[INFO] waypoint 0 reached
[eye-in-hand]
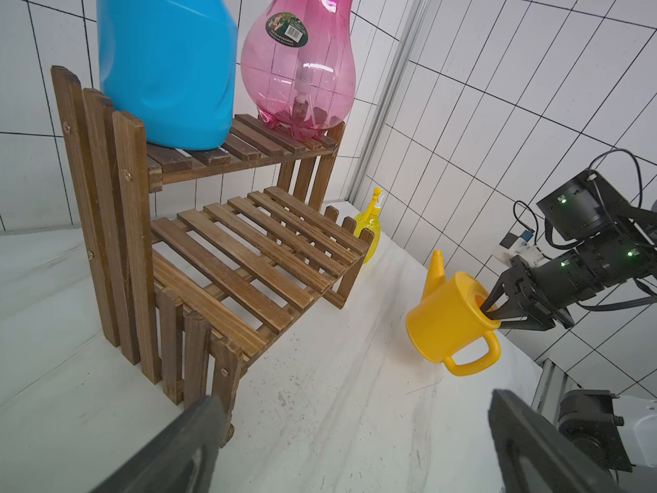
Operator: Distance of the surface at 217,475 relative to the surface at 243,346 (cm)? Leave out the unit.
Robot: 15.6
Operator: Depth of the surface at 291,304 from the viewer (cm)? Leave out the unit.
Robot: 30.5
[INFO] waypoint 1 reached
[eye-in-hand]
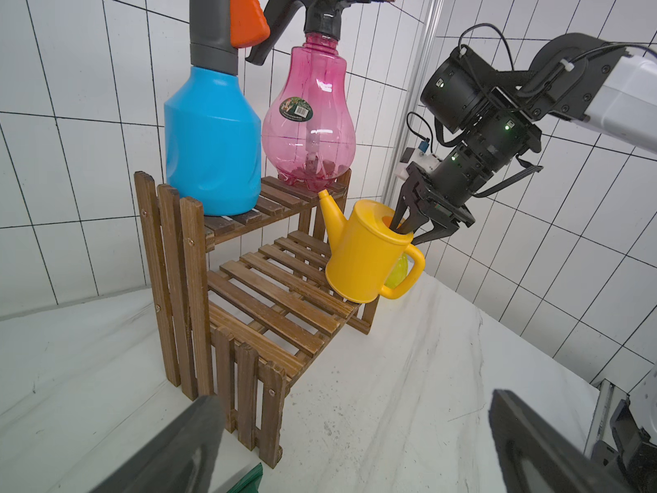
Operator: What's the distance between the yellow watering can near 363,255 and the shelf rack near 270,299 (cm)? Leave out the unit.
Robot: 13.9
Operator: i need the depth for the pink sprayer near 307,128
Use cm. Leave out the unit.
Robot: 36.0
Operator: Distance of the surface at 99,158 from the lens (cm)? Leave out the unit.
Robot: 46.2
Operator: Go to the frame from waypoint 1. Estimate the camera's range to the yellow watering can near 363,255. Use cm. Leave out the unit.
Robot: 35.1
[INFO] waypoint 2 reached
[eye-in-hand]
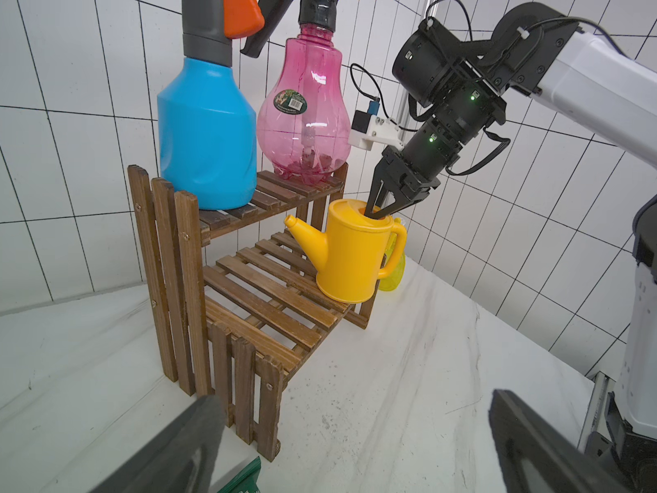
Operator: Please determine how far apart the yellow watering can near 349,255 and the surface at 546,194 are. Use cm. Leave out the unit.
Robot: 56.1
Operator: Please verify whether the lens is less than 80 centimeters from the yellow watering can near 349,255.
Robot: Yes.
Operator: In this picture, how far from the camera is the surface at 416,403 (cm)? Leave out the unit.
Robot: 44.8
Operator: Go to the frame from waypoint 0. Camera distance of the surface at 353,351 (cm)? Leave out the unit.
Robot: 47.0
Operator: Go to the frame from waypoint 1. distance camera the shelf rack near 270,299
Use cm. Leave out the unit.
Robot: 38.0
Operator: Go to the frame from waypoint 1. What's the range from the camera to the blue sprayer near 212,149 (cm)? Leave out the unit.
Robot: 26.8
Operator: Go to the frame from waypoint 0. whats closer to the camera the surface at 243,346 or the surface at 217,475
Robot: surface at 243,346
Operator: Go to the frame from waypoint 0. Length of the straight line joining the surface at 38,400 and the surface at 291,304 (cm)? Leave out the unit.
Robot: 26.9
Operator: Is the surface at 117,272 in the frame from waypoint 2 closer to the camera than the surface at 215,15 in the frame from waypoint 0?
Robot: No.
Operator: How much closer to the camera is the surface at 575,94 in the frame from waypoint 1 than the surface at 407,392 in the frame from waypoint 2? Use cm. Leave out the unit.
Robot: 22.7
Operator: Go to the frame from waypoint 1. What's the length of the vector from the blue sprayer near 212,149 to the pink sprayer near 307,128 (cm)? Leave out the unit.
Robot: 13.7
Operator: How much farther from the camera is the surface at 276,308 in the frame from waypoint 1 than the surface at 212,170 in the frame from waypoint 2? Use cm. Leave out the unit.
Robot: 8.8
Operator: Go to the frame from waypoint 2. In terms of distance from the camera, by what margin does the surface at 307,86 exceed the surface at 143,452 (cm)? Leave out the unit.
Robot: 27.7
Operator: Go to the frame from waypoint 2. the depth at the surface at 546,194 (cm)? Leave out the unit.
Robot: 61.6
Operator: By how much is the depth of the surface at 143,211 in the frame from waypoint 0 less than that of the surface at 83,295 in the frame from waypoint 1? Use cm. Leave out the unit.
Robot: 31.9
